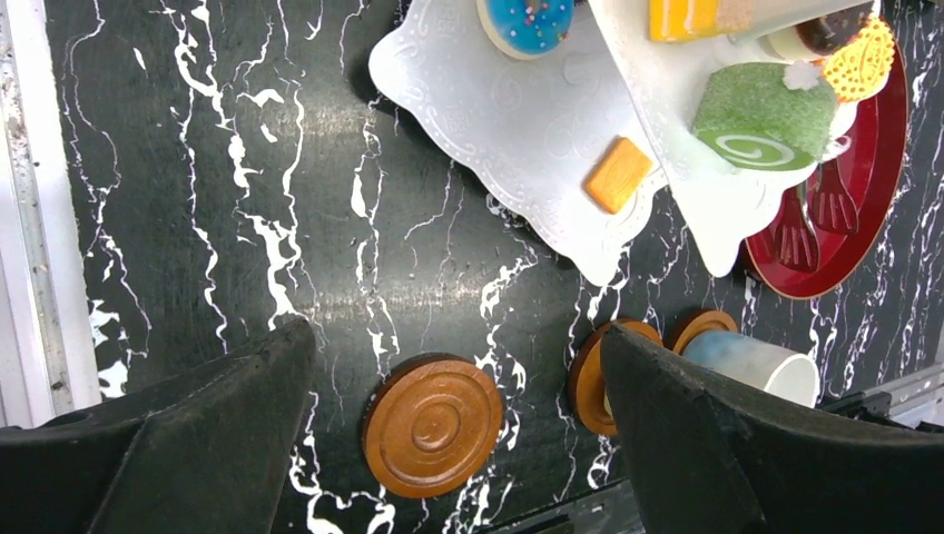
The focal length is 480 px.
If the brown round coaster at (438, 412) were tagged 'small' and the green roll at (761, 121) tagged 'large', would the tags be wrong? yes
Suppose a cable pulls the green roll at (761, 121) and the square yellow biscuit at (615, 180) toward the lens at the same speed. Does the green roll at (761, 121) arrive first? yes
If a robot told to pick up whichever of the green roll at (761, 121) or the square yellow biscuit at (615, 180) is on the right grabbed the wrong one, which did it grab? the square yellow biscuit
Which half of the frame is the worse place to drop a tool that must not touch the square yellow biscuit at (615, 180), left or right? right
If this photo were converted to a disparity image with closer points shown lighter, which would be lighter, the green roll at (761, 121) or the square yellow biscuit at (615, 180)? the green roll
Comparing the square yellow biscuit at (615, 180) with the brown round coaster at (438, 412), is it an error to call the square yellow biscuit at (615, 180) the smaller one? no
